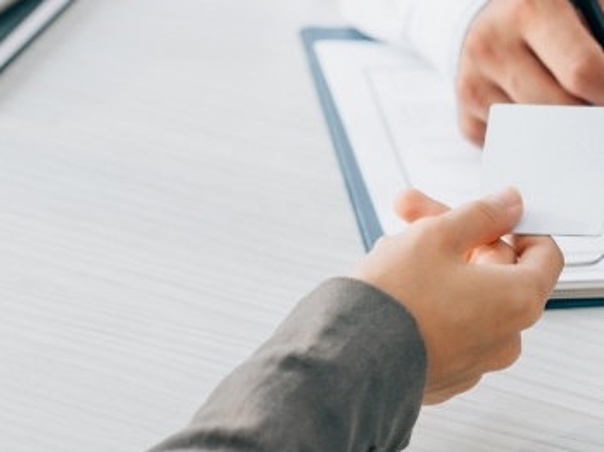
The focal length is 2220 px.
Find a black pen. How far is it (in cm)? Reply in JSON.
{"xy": [592, 14], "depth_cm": 109.0}
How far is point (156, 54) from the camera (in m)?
1.15
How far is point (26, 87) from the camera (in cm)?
110.4
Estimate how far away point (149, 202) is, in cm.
101.5
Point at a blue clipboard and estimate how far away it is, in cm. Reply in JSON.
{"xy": [572, 294], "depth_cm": 96.8}
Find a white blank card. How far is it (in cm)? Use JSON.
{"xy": [551, 164], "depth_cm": 98.0}
